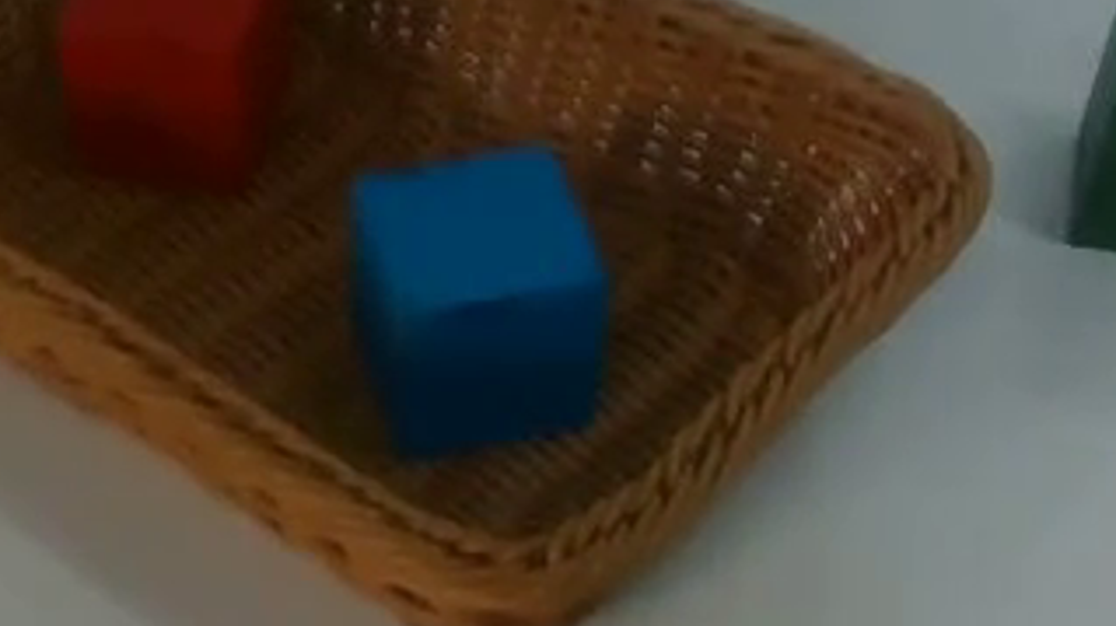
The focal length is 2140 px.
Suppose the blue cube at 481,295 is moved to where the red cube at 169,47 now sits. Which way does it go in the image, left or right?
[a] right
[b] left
b
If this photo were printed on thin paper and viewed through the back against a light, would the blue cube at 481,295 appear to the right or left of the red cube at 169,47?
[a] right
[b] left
b
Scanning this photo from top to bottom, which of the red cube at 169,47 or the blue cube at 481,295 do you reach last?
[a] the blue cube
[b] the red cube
a
